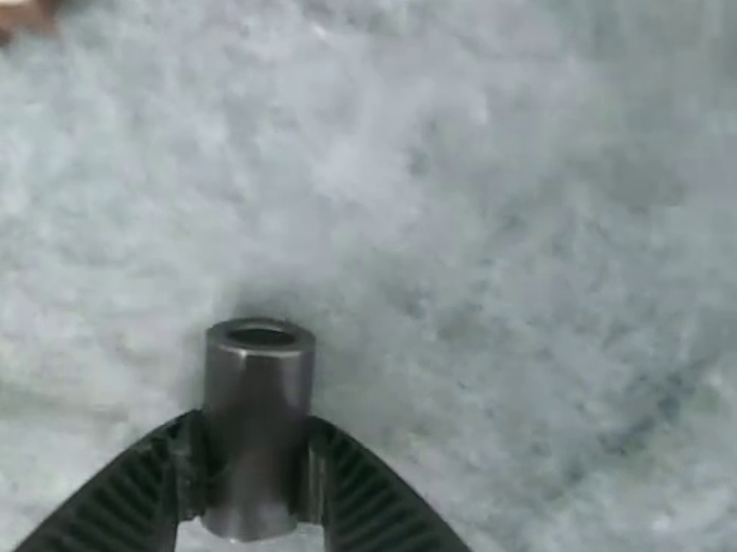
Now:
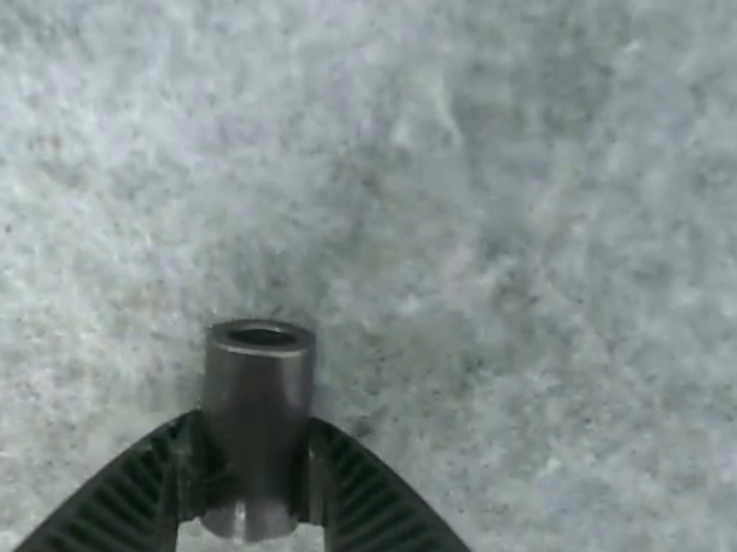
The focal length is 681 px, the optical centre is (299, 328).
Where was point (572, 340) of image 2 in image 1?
out of view
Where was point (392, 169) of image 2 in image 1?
[688, 395]
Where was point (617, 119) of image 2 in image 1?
out of view
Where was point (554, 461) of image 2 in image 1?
out of view
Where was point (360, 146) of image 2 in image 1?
[671, 367]
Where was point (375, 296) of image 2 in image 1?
[620, 493]
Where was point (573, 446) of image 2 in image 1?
out of view
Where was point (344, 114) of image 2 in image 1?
[672, 336]
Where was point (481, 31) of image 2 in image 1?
out of view
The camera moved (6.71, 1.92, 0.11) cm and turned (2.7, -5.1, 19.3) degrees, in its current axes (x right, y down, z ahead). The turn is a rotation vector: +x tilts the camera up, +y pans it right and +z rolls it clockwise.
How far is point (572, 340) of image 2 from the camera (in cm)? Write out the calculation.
Match in image 1: out of view, so can't triangulate
Depth by eye ≈ 12.5 cm
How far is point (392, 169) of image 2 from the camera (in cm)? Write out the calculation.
Match in image 1: (688, 395)
Lens distortion: small
Without the rotation = (688, 395) rotated by (-2.7, 5.1, -19.3) degrees = (778, 281)
Shift in x = 778 - 392 = 386 px
Pixels from centre = 778 - 299 = 479 px
Depth = (focal length · move right - pixels from centre · move ahead) / shift = (681 · 6.71 - 479 · 0.11) / 386 = (4569.51 - 52.69) / 386 = 4516.82 / 386 = 11.7 cm
